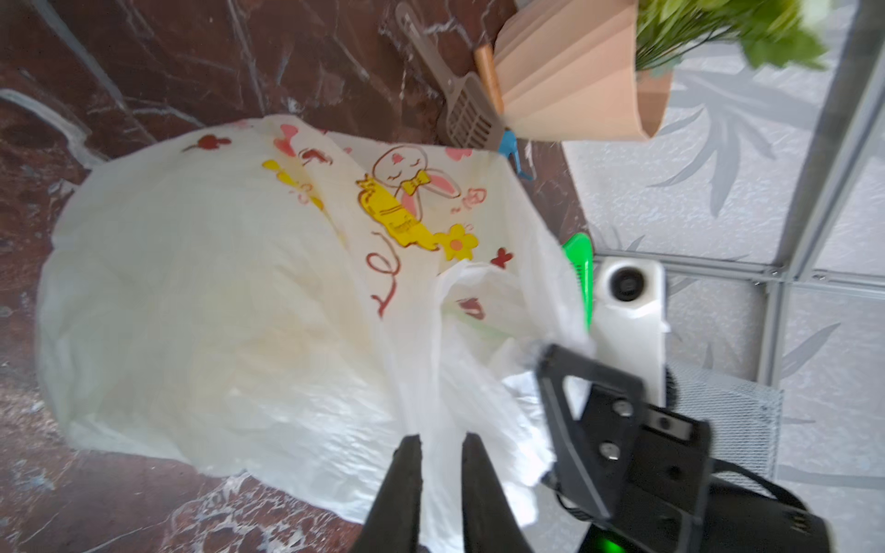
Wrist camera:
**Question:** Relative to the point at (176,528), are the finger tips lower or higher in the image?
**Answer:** higher

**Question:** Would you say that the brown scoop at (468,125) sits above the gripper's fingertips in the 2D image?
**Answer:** yes

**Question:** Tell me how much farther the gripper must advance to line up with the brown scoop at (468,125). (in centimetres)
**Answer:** approx. 39.1 cm

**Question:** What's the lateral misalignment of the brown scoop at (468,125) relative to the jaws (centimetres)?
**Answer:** right by 3.7 cm

